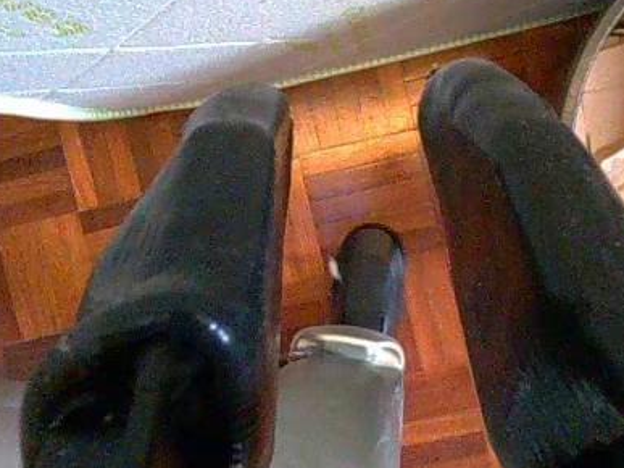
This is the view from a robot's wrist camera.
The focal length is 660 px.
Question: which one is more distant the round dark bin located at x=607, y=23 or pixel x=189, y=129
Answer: The round dark bin located at x=607, y=23

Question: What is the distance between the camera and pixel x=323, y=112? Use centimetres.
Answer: 68 centimetres

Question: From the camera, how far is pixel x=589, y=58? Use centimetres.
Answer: 35 centimetres

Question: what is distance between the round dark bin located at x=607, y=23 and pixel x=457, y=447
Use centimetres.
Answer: 51 centimetres

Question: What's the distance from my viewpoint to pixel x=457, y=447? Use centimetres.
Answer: 71 centimetres

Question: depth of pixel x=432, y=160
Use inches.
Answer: 4 inches

